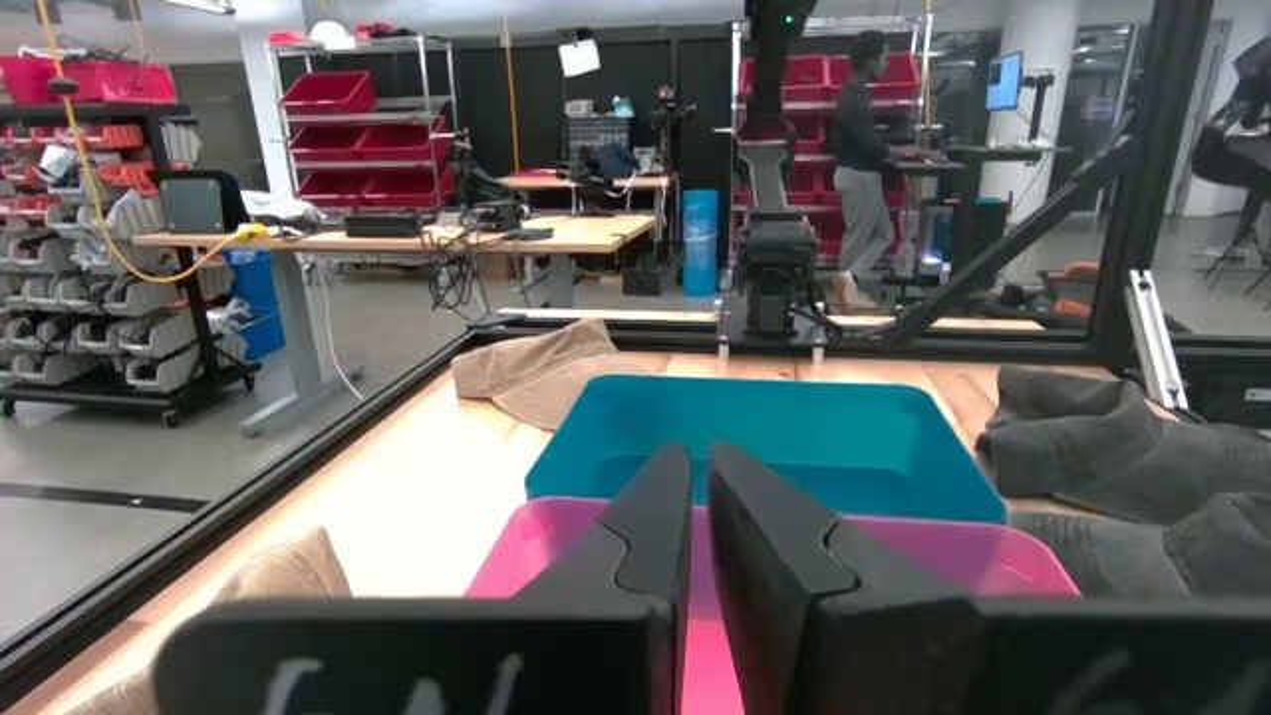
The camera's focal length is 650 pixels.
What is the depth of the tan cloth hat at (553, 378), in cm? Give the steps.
Real size ≈ 15.6 cm
Edges: (480, 398), (625, 359)
Size in pixels = √((625 - 480)² + (398 - 359)²) = 150 px
Depth = focal length · real size / size in pixels = 650 · 15.6 / 150 = 67.6 cm
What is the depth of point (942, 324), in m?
0.812
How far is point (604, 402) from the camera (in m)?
0.530
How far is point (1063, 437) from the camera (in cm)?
46.0
